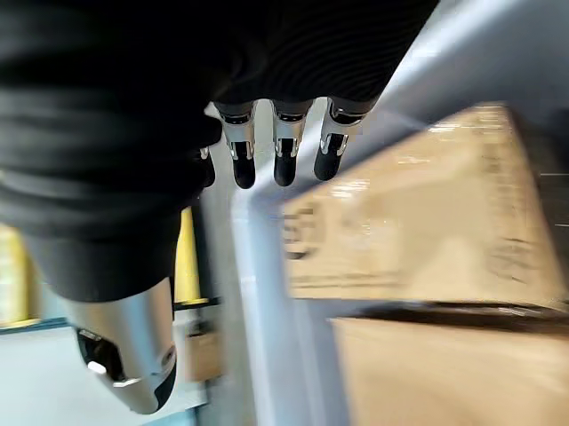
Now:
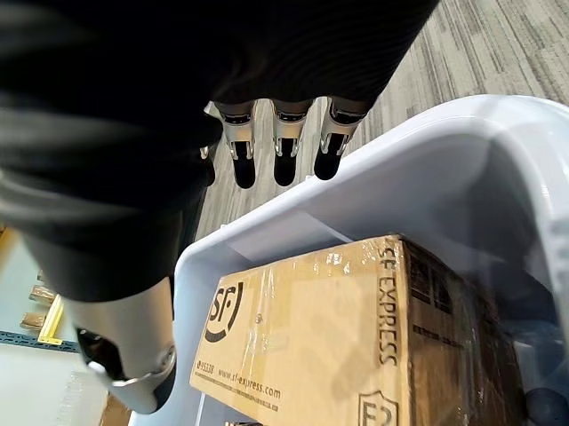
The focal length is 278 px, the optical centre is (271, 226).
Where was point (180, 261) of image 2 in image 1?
[237, 201]
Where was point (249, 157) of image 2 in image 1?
on the gripper
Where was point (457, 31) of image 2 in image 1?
out of view
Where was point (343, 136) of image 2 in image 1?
on the gripper
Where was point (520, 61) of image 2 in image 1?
out of view
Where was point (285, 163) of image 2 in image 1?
on the gripper
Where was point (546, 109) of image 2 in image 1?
out of view
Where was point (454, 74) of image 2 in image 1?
out of view
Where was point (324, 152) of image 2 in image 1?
on the gripper
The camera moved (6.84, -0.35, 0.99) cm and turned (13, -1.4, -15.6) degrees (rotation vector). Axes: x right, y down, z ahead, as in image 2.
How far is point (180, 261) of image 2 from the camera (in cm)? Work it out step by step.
Same point in image 1: (237, 201)
Lens distortion: small
Corrected for the turn = (237, 201) rotated by (-13, 1.4, 15.6) degrees = (243, 256)
Disparity in x = 243 - 180 = 63 px
Pixels from centre = 243 - 271 = -28 px
Depth = (focal length × move right - pixels from centre × move ahead) / disparity = (278 × 6.84 - (-28) × 0.99) / 63 = (1901.52 - (-27.72)) / 63 = 1929.24 / 63 = 30.6 cm
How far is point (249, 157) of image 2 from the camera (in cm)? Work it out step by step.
Same point in image 1: it moves with the camera, so can't triangulate
Depth by eye ≈ 15.6 cm
